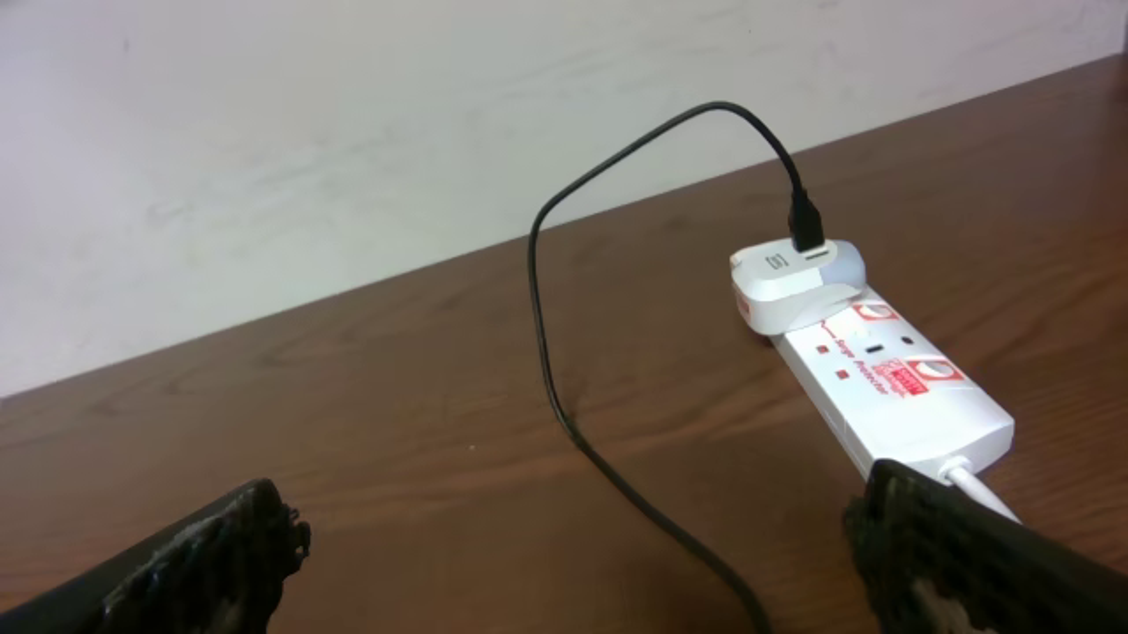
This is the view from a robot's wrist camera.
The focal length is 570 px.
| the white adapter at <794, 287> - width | 7.0 cm. |
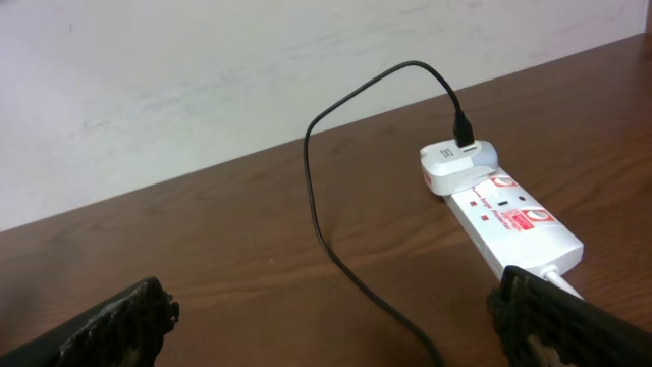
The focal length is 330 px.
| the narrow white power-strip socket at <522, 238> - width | 6.7 cm. |
